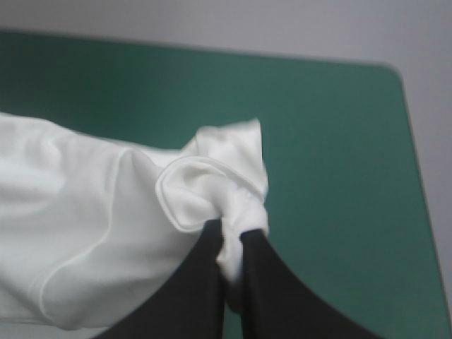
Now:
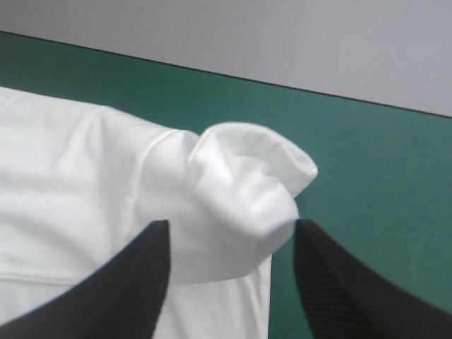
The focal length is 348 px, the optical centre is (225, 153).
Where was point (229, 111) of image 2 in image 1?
[161, 72]
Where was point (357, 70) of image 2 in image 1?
[228, 47]
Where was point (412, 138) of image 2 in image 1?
[257, 75]
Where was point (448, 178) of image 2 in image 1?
[275, 90]
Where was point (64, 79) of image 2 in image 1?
[53, 64]
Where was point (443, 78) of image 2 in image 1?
[270, 48]
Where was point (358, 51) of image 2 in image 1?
[227, 38]
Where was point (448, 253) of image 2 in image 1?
[277, 120]
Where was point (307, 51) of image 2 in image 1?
[200, 40]
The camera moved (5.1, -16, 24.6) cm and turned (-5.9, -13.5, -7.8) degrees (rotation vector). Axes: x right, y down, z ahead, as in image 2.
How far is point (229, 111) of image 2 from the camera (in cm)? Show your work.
In image 1: (161, 72)
Lens distortion: small
Without the rotation = (161, 72) rotated by (5.9, 13.5, 7.8) degrees = (257, 32)
Disparity in y = 32 - 111 = -79 px
Pixels from centre = 32 - 153 = -121 px
Depth = (focal length · move down - pixels from centre · move ahead) / disparity = (348 · (-16) - (-121) · 24.6) / (-79) = (-5568 - (-2976.6)) / (-79) = -2591.4 / (-79) = 32.8 cm
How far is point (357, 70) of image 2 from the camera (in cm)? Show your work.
In image 1: (228, 47)
Lens distortion: small
Without the rotation = (228, 47) rotated by (5.9, 13.5, 7.8) degrees = (332, 9)
Disparity in y = 9 - 70 = -61 px
Pixels from centre = 9 - 153 = -144 px
Depth = (focal length · move down - pixels from centre · move ahead) / disparity = (348 · (-16) - (-144) · 24.6) / (-61) = (-5568 - (-3542.4)) / (-61) = -2025.6 / (-61) = 33.2 cm
